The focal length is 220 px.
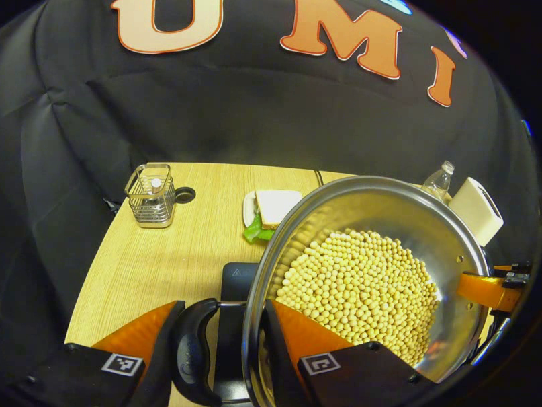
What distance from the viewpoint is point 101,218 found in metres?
0.507

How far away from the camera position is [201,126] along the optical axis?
18.33 inches

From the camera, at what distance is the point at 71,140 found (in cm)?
37.9

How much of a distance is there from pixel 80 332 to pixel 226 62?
0.611 meters

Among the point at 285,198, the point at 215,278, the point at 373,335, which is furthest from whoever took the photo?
the point at 285,198

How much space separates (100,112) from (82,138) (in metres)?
0.109

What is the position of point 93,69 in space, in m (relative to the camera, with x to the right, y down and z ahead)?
(-0.403, -0.401, 0.282)

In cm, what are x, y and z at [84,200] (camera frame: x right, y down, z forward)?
(-53.4, -1.8, 44.2)

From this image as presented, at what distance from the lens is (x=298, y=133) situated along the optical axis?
0.511 meters

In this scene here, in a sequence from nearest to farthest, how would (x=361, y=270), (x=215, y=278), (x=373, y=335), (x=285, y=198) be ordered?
(x=373, y=335), (x=361, y=270), (x=215, y=278), (x=285, y=198)

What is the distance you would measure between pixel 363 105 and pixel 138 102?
568 mm

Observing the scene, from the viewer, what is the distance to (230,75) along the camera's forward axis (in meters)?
0.388

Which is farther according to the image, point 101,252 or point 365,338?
point 101,252

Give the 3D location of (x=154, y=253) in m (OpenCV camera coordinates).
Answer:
(-0.176, 0.088, 0.282)

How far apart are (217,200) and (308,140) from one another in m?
0.296

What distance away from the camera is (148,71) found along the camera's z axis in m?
0.338

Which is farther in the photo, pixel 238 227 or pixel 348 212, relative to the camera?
pixel 238 227

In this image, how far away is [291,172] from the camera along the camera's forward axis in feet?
1.763

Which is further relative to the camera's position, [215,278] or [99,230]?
[99,230]

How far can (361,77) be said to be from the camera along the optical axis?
419 millimetres

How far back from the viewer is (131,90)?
1.183 ft

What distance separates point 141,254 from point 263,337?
0.852 ft

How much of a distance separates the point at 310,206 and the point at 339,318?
0.113 m
